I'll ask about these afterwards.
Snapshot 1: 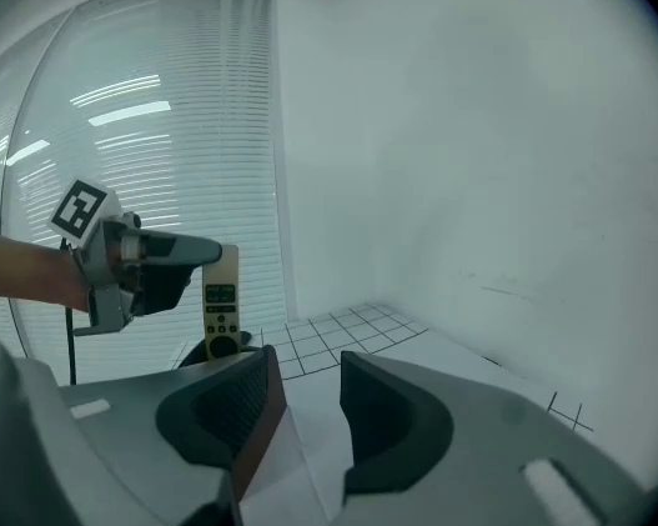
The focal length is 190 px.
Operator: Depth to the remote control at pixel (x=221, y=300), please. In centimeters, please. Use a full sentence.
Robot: The scene depth at the remote control at pixel (x=221, y=300) is 18.4 cm.
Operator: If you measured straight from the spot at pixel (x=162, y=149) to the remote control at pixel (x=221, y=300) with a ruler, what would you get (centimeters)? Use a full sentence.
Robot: Going straight from the spot at pixel (x=162, y=149) to the remote control at pixel (x=221, y=300) covers 51.6 cm.
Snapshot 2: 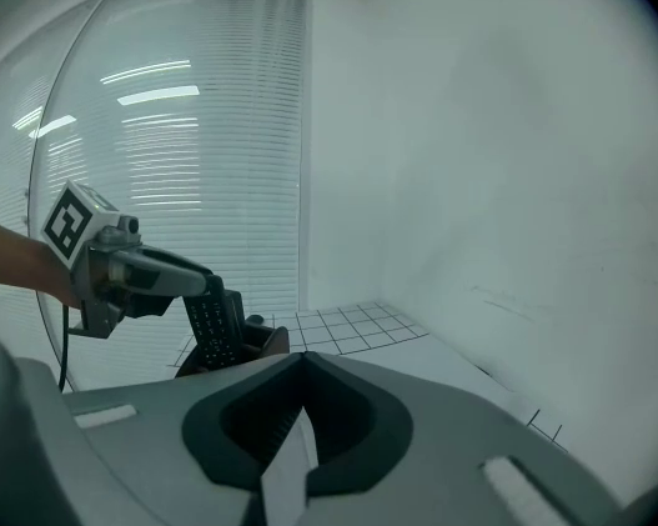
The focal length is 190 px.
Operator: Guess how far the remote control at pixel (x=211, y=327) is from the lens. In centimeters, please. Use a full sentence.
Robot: The camera is separated from the remote control at pixel (x=211, y=327) by 18.6 cm.
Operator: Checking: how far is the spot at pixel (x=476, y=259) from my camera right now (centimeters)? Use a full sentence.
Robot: The spot at pixel (x=476, y=259) appears at a camera distance of 35.3 cm.
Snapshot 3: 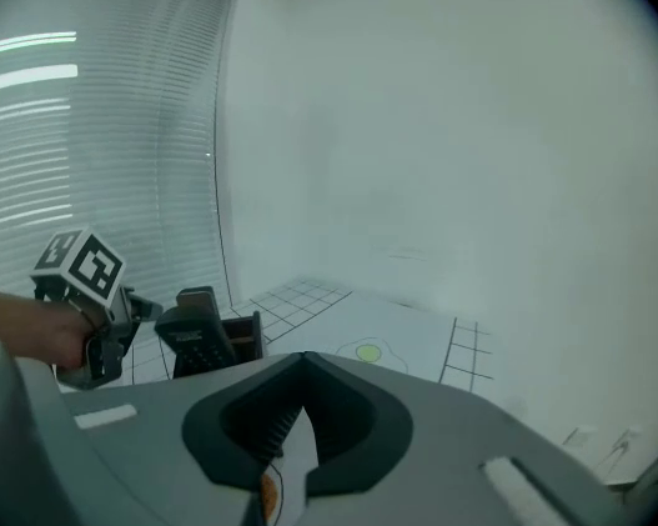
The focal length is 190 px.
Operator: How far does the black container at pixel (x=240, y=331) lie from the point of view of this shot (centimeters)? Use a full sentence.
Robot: From the lens, the black container at pixel (x=240, y=331) is about 23.8 cm away.
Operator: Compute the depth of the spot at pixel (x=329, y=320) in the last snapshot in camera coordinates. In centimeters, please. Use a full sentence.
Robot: The camera's distance to the spot at pixel (x=329, y=320) in the last snapshot comes out to 45.6 cm.
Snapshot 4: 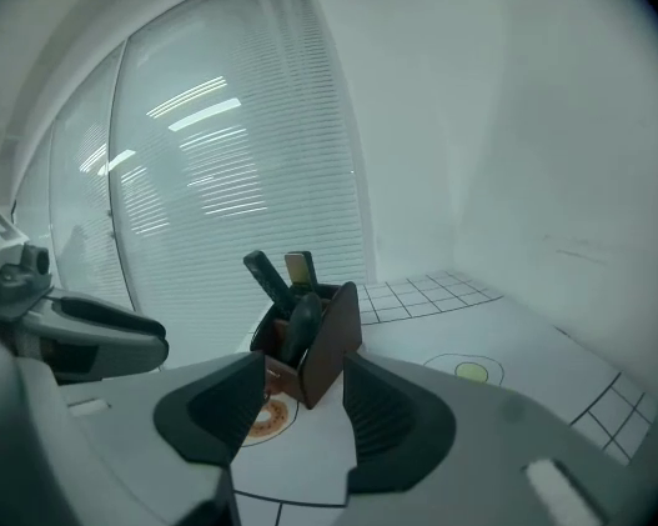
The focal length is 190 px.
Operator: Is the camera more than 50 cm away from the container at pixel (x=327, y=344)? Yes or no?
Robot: no
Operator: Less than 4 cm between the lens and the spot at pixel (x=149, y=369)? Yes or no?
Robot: no
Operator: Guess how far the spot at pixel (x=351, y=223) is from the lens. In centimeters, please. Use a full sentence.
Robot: In this image, the depth of the spot at pixel (x=351, y=223) is roughly 60.2 cm.
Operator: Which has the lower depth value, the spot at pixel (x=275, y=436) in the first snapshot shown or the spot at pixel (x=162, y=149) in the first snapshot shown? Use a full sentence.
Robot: From the camera's viewpoint, the closer of the spot at pixel (x=275, y=436) in the first snapshot shown and the spot at pixel (x=162, y=149) in the first snapshot shown is the spot at pixel (x=275, y=436) in the first snapshot shown.
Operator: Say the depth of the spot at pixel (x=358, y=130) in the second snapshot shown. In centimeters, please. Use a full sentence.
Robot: The range from the camera to the spot at pixel (x=358, y=130) in the second snapshot shown is 53.9 cm.
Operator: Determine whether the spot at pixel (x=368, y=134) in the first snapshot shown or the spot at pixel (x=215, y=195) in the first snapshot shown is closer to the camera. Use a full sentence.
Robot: Looking at the spot at pixel (x=368, y=134) in the first snapshot shown and the spot at pixel (x=215, y=195) in the first snapshot shown, what sits nearer the lens is the spot at pixel (x=215, y=195) in the first snapshot shown.
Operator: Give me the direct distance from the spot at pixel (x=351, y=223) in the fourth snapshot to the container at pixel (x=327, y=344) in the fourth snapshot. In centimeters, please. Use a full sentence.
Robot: The estimated distance from the container at pixel (x=327, y=344) in the fourth snapshot to the spot at pixel (x=351, y=223) in the fourth snapshot is 44.1 cm.
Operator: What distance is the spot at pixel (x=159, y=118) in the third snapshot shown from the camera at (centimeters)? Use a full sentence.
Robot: The scene depth at the spot at pixel (x=159, y=118) in the third snapshot shown is 29.2 cm.
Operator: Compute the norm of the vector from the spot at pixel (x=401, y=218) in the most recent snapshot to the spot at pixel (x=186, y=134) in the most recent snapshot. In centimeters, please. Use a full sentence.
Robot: The 3D distance between the spot at pixel (x=401, y=218) in the most recent snapshot and the spot at pixel (x=186, y=134) in the most recent snapshot comes to 82.1 cm.
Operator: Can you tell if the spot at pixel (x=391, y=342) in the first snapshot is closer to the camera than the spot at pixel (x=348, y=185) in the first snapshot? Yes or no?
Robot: yes
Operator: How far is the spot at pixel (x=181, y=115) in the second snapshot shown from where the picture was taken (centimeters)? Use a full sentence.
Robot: The spot at pixel (x=181, y=115) in the second snapshot shown sits 37.5 cm from the camera.
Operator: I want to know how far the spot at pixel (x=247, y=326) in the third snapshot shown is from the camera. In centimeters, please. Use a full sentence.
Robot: The estimated depth of the spot at pixel (x=247, y=326) in the third snapshot shown from the camera is 24.2 cm.
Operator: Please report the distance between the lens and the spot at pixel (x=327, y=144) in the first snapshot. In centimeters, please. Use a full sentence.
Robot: Looking through the camera, the spot at pixel (x=327, y=144) in the first snapshot is about 51.7 cm away.
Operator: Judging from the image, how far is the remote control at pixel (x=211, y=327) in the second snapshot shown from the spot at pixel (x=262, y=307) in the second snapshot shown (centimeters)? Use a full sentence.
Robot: Going straight from the remote control at pixel (x=211, y=327) in the second snapshot shown to the spot at pixel (x=262, y=307) in the second snapshot shown covers 40.9 cm.
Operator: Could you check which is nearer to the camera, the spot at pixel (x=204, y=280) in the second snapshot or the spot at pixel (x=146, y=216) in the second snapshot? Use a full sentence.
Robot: Of the spot at pixel (x=204, y=280) in the second snapshot and the spot at pixel (x=146, y=216) in the second snapshot, the camera is closer to the spot at pixel (x=204, y=280) in the second snapshot.
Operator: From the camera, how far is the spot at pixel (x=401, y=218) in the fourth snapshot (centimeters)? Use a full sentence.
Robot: Seen from the camera, the spot at pixel (x=401, y=218) in the fourth snapshot lies at a depth of 56.0 cm.
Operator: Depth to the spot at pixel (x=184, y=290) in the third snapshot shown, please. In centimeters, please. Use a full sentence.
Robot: Looking through the camera, the spot at pixel (x=184, y=290) in the third snapshot shown is about 17.9 cm away.
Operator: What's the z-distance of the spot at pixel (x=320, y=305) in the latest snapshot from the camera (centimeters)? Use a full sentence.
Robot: The spot at pixel (x=320, y=305) in the latest snapshot is at a depth of 20.0 cm.
